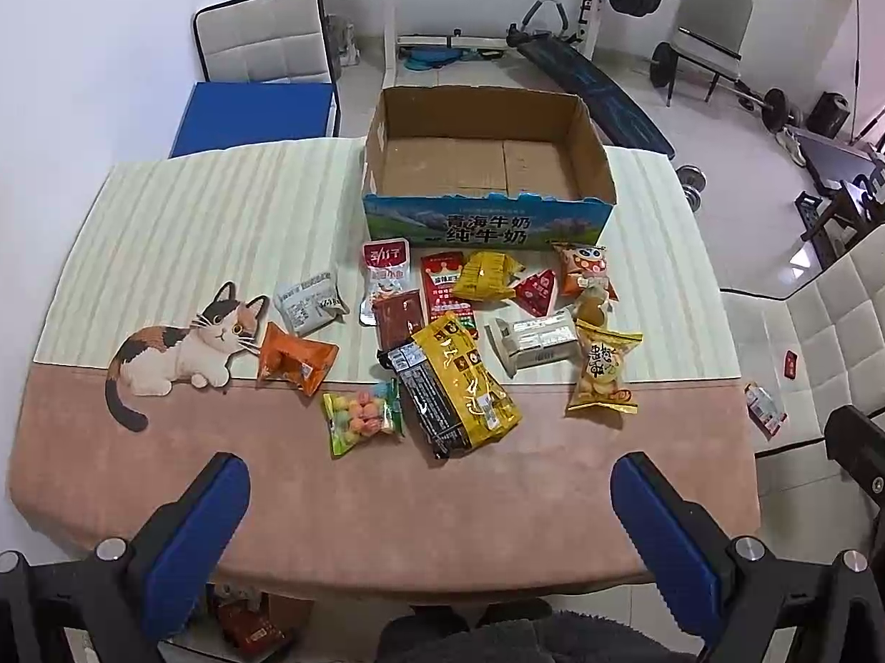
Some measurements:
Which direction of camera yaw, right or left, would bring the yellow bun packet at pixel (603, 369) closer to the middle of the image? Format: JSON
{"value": "right"}
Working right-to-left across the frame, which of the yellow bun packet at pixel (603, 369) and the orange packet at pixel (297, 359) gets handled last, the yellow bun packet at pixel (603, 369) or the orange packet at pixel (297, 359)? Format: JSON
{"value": "the orange packet"}
